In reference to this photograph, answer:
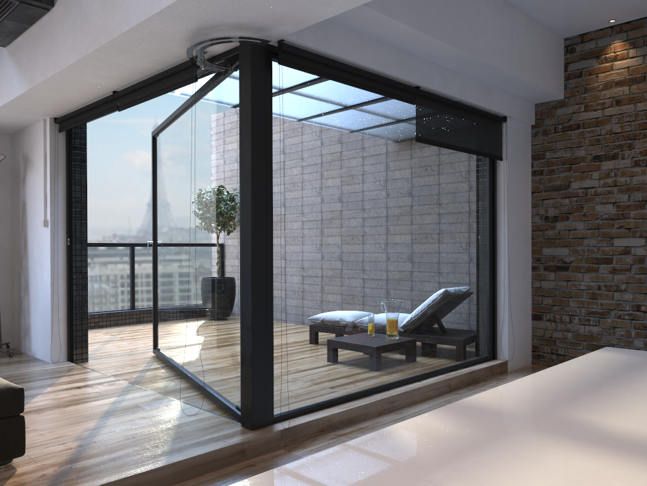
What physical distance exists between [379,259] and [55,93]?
101 inches

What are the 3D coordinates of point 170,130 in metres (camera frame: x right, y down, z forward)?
(-1.25, -1.00, 4.60)

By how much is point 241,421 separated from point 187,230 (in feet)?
5.45

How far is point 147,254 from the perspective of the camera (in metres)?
7.56

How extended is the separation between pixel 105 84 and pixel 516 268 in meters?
3.55

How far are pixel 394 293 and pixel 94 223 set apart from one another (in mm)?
40282

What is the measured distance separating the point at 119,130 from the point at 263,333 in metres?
41.7

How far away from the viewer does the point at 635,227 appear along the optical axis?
14.6ft

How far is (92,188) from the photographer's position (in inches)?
1585

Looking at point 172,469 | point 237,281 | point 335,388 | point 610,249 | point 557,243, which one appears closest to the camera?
point 172,469

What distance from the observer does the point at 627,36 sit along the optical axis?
4.48 m

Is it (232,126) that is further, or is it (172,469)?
(232,126)

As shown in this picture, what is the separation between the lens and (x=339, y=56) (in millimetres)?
3216

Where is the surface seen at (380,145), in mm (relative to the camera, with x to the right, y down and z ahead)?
(382, -709, 3738)

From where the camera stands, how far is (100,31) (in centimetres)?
303

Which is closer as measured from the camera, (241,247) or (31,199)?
(241,247)

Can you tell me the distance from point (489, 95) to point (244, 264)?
263 cm

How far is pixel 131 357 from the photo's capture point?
5119 millimetres

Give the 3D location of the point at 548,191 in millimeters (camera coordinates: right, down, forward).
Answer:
(1980, -530, 4939)

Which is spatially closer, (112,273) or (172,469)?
(172,469)

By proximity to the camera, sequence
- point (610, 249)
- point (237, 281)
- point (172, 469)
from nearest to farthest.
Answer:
point (172, 469)
point (237, 281)
point (610, 249)

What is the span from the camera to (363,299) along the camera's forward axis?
3.62m

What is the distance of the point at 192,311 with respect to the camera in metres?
4.05
